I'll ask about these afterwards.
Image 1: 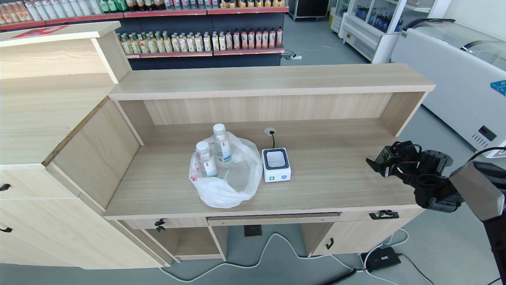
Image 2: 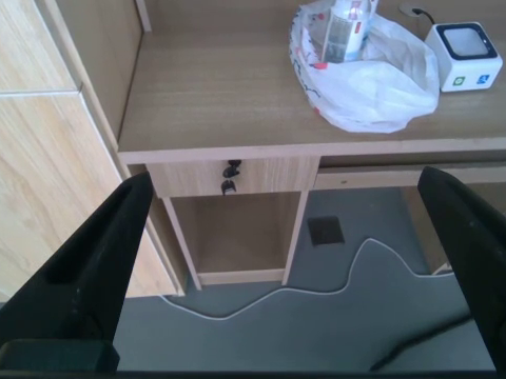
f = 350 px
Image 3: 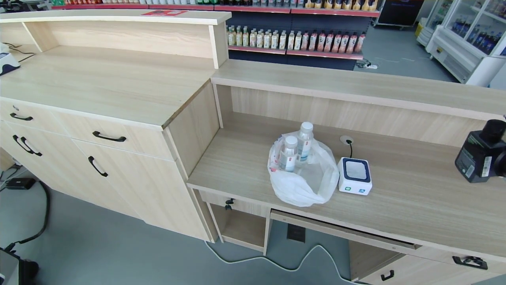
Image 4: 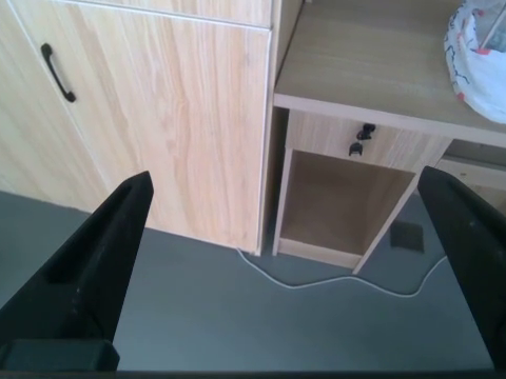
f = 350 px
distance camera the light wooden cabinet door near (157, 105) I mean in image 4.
Estimated at 0.655 meters.
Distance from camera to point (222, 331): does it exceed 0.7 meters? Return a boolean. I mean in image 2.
true
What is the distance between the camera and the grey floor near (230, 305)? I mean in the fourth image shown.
1.031 meters from the camera.
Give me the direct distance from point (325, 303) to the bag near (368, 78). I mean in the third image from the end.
approx 0.751 meters
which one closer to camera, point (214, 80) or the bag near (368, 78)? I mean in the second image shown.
Should be the bag near (368, 78).
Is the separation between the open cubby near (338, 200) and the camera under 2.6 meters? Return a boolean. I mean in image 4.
true
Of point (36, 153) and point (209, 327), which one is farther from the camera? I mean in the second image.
I'd go with point (209, 327).
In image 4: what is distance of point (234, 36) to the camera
About 0.513 meters from the camera.
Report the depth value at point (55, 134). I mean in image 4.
The camera is 0.804 meters from point (55, 134).
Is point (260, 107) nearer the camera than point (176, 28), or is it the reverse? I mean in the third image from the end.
The nearer one is point (260, 107).
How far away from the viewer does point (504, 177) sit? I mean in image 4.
About 0.622 meters.
